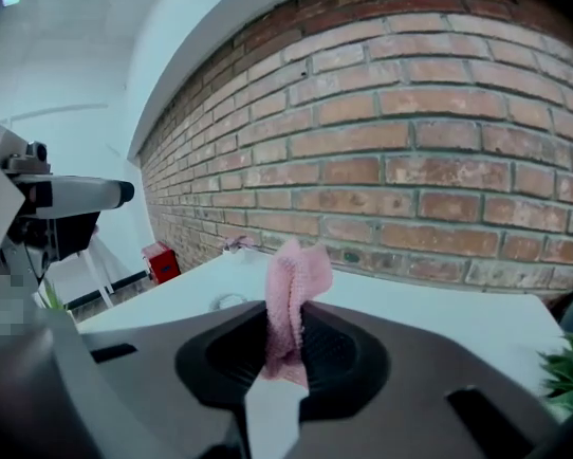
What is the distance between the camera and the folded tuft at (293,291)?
3.8 in

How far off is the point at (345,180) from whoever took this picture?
11.1 in

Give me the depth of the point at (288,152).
13.1 in

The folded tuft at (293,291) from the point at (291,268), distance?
0.6 in

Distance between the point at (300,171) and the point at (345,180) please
3.9 in

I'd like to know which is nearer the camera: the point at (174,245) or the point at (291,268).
the point at (291,268)

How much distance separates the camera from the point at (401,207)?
9.4 in

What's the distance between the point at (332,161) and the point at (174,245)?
48.1 in

